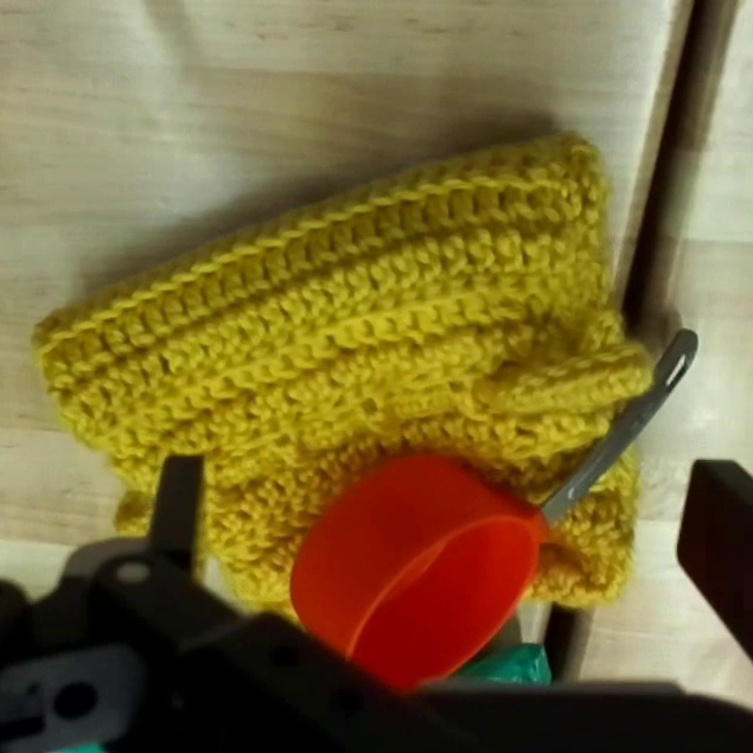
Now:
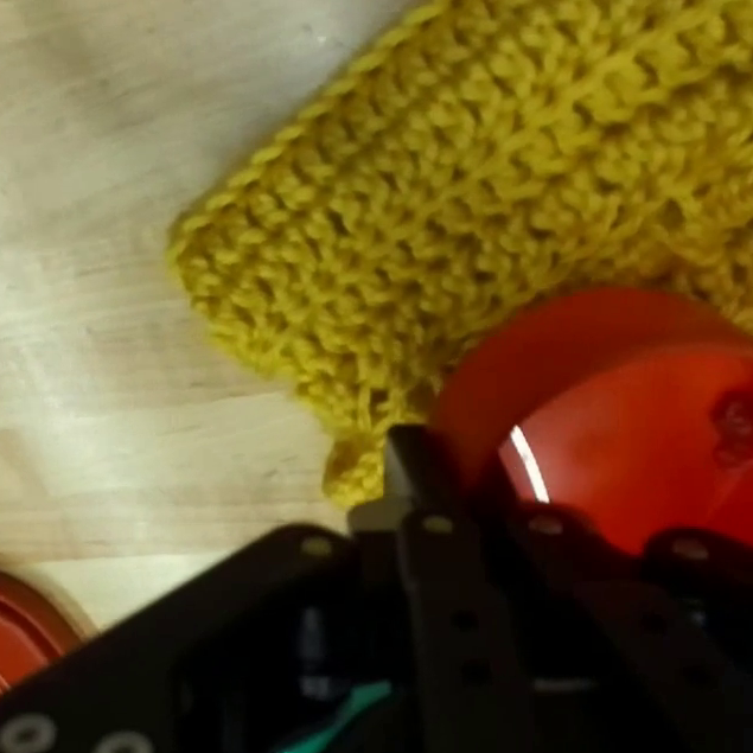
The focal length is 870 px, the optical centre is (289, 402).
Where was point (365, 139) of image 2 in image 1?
[194, 317]
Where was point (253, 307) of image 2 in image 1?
[94, 405]
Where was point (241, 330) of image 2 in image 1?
[82, 418]
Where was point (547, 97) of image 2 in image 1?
[310, 329]
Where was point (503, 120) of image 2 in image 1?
[282, 335]
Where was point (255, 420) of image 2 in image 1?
[64, 451]
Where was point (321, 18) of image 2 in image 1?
[177, 197]
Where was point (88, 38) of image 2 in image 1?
out of view
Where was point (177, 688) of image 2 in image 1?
on the gripper
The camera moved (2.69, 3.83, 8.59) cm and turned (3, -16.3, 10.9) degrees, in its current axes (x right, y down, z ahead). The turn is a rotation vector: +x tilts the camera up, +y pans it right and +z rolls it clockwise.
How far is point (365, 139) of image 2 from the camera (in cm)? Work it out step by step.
Match in image 1: (194, 317)
Lens distortion: small
With the camera's turn undone = (194, 317) rotated by (-3, 16.3, -10.9) degrees = (432, 358)
Parallax in y = 358 − 139 = 219 px
Pixels from centre = 358 − 402 = -44 px
Depth = (focal length × move down − pixels from centre × move ahead) ÷ parallax = (870 × 3.83 − (-44) × 8.59) ÷ 219 = (3332.1 − (-377.96)) ÷ 219 = 3710.06 ÷ 219 = 16.9 cm
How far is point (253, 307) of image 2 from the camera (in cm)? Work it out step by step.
Match in image 1: (94, 405)
Lens distortion: small
With the camera's turn undone = (94, 405) rotated by (-3, 16.3, -10.9) degrees = (351, 463)
Parallax in y = 463 − 307 = 156 px
Pixels from centre = 463 − 402 = 61 px
Depth = (focal length × move down − pixels from centre × move ahead) ÷ parallax = (870 × 3.83 − 61 × 8.59) ÷ 156 = (3332.1 − 523.99) ÷ 156 = 2808.11 ÷ 156 = 18.0 cm
